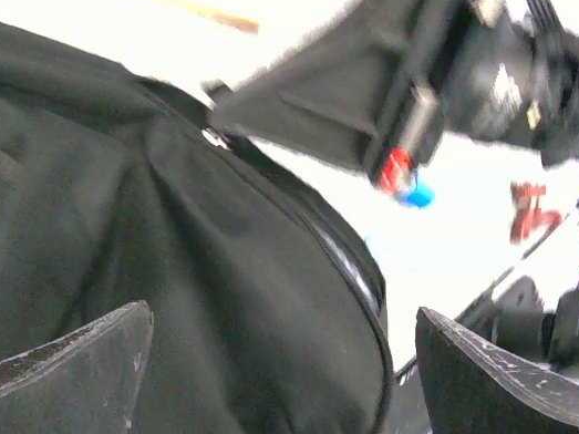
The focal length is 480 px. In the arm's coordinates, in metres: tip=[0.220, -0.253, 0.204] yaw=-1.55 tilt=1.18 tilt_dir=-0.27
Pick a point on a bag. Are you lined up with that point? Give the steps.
Bag: at (49, 204)
Going straight down, the gripper lands at: (152, 330)
Gap right in the image ≈ -0.054 m
Gap up in the image ≈ 0.057 m
Image right, in the arm's axes = (cos(yaw), sin(yaw)) = (cos(-1.55), sin(-1.55)) = (0.021, -1.000)
Image up, in the arm's axes = (-sin(yaw), cos(yaw)) = (1.000, 0.021)
Move = gap right × image right + gap up × image up = -0.054 × (0.021, -1.000) + 0.057 × (1.000, 0.021) = (0.056, 0.055) m
Goal = tip + move = (0.220, -0.253) + (0.056, 0.055) = (0.276, -0.198) m
Distance to move = √(0.056² + 0.055²) = 0.078 m
Lined up (within 0.02 m)? 0.078 ≥ 0.02, so no
